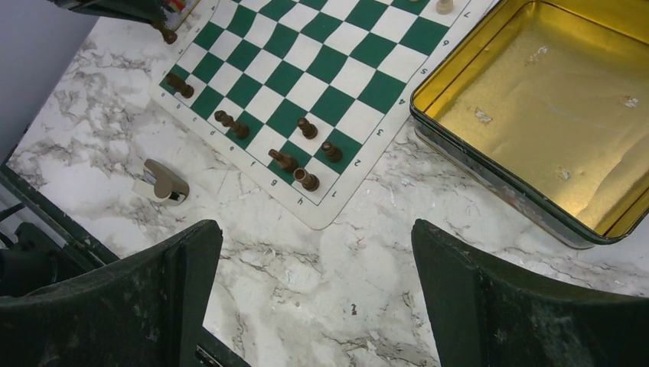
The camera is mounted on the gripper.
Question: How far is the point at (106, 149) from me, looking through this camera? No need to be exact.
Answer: 45 centimetres

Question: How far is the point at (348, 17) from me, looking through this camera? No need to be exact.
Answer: 37 centimetres

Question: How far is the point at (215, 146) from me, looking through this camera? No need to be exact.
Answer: 39 centimetres

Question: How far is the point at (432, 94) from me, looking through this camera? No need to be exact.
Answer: 29 centimetres

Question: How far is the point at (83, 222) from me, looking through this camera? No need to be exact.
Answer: 43 centimetres

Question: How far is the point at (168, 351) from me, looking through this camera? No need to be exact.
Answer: 10 centimetres

